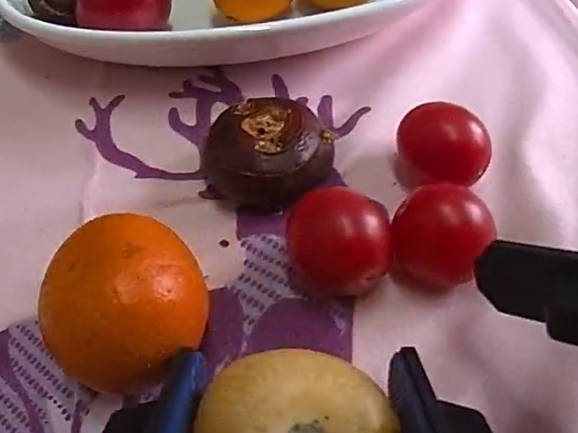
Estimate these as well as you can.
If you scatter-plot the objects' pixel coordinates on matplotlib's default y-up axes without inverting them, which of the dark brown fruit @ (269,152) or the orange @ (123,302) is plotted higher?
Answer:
The orange.
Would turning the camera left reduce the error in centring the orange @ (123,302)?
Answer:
Yes.
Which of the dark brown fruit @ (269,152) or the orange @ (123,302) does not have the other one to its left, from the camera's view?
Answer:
The orange.
